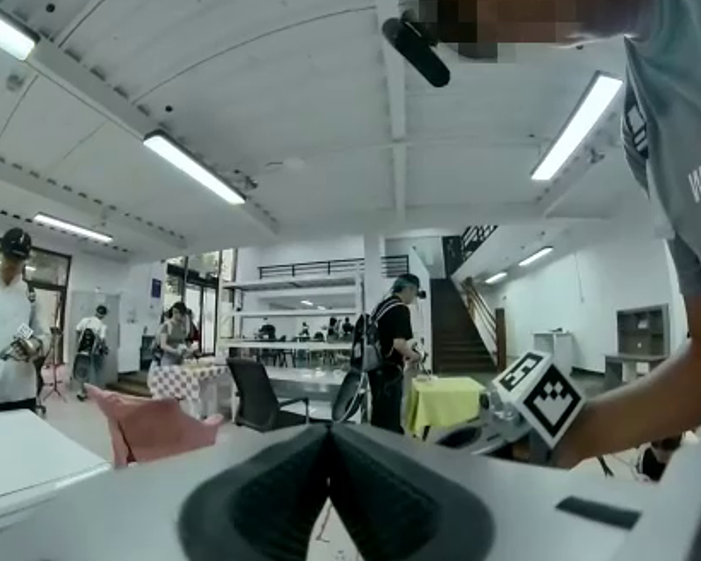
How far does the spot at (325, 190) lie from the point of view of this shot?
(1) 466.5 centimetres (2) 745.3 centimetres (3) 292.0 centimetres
3
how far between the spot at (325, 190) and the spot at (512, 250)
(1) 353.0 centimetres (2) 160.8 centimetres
1
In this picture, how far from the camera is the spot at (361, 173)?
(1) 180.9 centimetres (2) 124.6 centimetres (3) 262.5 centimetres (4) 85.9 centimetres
3
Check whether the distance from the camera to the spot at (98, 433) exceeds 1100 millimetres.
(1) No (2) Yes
2
